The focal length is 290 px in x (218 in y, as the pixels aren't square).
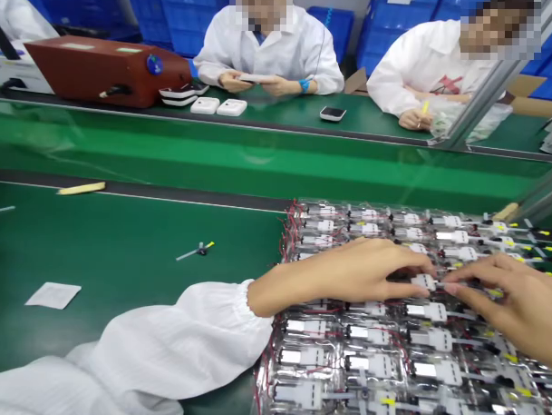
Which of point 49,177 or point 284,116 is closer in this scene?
point 49,177

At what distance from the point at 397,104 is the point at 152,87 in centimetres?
69.1

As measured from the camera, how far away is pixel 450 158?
70.7 centimetres

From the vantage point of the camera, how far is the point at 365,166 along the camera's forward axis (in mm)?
918

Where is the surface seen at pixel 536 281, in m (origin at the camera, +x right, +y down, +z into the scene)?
(0.209, 0.079, 0.215)

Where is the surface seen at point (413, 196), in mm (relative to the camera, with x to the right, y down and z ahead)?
(473, -49, 929)

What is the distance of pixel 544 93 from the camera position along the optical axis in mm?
2944

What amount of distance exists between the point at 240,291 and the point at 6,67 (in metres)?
0.972

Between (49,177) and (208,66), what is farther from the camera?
(208,66)

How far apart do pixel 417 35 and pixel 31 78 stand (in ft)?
3.608

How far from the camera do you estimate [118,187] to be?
1.779 ft

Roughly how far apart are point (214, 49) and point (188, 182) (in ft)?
2.040

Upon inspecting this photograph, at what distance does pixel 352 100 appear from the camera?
3.176 ft

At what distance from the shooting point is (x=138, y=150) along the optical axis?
1018mm

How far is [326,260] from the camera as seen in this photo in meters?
0.267

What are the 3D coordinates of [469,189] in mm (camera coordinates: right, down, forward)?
(546, -65, 745)

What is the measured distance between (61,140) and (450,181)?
1.293 metres

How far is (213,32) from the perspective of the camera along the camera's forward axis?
89.0 centimetres

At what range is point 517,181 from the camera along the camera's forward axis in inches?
27.83

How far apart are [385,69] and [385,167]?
428mm
